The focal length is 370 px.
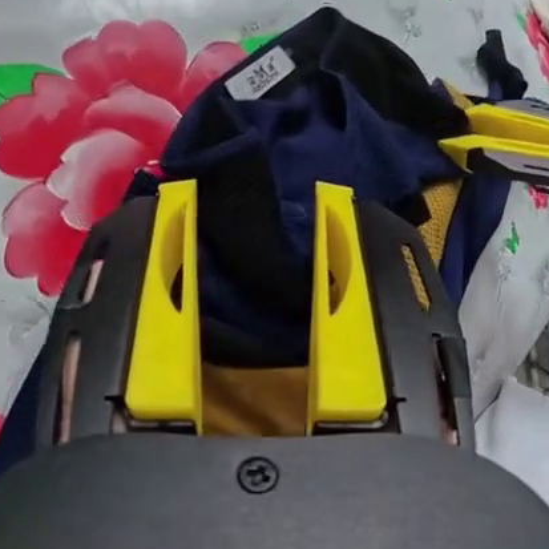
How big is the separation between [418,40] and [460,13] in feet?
0.519

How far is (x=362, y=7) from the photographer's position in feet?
1.046

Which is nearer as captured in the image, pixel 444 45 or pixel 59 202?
pixel 59 202

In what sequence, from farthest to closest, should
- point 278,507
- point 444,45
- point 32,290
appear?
point 444,45 > point 32,290 > point 278,507

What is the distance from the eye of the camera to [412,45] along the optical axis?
1.145 ft

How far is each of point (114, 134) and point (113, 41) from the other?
7.3cm

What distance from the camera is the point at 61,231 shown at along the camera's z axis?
208 millimetres

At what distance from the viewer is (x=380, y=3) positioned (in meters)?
0.333

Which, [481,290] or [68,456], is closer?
[68,456]

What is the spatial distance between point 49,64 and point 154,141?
0.306 ft

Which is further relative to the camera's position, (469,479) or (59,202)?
(59,202)

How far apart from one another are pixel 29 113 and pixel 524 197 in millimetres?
572

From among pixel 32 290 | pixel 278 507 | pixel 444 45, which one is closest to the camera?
pixel 278 507

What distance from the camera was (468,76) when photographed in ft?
1.318

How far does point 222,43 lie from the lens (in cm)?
25.1

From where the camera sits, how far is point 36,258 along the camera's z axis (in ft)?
0.662

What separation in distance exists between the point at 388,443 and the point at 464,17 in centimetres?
59.2

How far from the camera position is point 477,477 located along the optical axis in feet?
0.182

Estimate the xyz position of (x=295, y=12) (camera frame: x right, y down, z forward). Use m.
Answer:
(0.021, -0.234, 0.281)

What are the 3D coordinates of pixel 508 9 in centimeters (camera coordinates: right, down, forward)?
(45.7, -46.9, 50.2)

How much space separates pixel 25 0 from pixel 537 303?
0.667 m

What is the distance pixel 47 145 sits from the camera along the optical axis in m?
0.201

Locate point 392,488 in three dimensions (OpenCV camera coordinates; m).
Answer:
(0.019, 0.035, 0.055)
